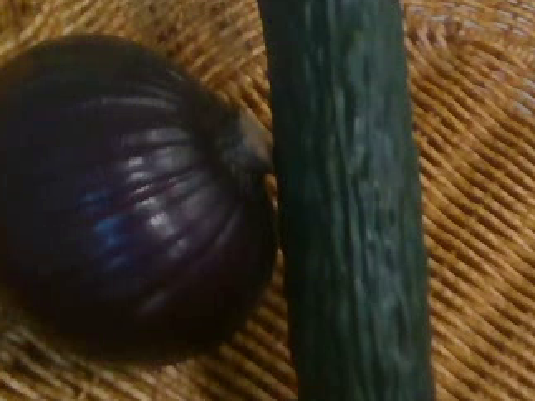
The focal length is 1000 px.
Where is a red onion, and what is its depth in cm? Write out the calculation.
Pixel: (111, 198)
Endpoints: (30, 319), (199, 84)
Apparent span = sqrt((199 - 30)^2 + (319 - 84)^2) = 289 px
True span ≈ 6.8 cm
Depth = focal length * true span / apparent span = 1000 * 6.8 / 289 = 23.5 cm
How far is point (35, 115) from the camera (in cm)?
22.2
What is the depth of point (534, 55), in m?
0.347
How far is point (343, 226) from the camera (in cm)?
21.8
